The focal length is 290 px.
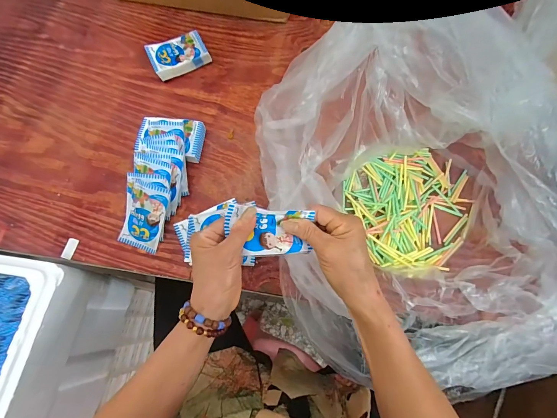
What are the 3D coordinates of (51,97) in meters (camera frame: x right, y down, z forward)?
(-0.441, -0.216, 0.569)

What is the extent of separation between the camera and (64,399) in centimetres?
46.5

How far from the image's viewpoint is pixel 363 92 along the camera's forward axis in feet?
1.382

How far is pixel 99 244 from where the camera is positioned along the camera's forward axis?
1.545 ft

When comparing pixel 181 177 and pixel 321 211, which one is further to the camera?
pixel 181 177

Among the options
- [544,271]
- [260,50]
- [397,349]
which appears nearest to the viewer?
[397,349]

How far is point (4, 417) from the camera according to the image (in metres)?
0.374

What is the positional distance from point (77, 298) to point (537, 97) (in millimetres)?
652

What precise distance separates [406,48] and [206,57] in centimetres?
37.9

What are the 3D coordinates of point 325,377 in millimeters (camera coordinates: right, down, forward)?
(80, 284, 494)

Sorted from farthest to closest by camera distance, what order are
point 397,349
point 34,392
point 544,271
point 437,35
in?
1. point 34,392
2. point 544,271
3. point 437,35
4. point 397,349

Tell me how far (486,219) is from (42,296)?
652mm

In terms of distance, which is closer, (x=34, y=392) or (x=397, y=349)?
(x=397, y=349)

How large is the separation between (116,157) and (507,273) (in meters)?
0.632

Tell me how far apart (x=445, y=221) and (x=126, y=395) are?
0.483m

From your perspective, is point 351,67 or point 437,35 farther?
point 351,67

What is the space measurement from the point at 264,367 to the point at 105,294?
323mm

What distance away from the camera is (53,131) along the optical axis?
54.2cm

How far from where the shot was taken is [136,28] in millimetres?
621

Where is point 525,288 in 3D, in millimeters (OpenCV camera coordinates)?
(323, 103, 383)

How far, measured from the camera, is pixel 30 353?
400 millimetres

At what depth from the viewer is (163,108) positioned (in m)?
0.553

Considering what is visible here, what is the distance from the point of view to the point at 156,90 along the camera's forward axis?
0.562 meters
